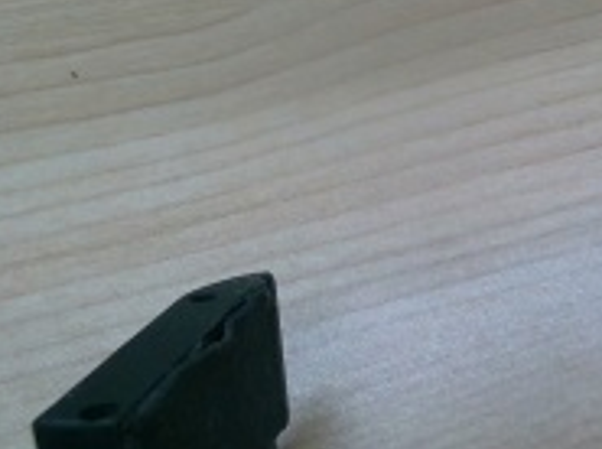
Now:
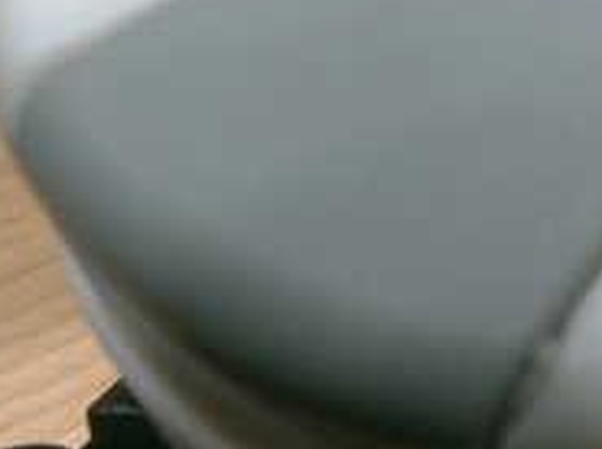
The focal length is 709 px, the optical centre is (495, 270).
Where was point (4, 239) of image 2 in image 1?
out of view
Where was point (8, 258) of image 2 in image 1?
out of view
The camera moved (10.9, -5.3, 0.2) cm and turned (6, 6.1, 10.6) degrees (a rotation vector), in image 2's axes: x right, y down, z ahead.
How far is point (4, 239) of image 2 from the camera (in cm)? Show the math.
Match in image 1: out of view, so can't triangulate
Estimated depth ≈ 17.2 cm
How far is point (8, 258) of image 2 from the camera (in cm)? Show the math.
Match in image 1: out of view, so can't triangulate
Estimated depth ≈ 16.8 cm
